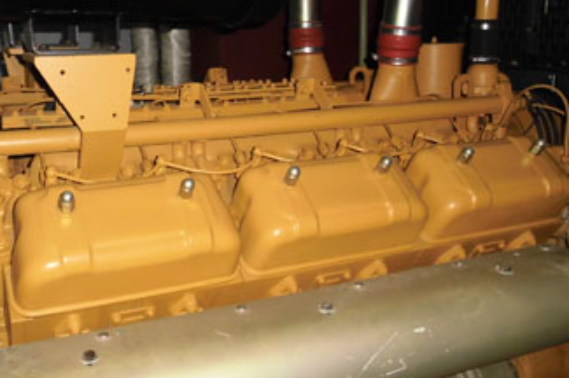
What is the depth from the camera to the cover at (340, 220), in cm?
101.2
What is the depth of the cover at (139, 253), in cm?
88.4
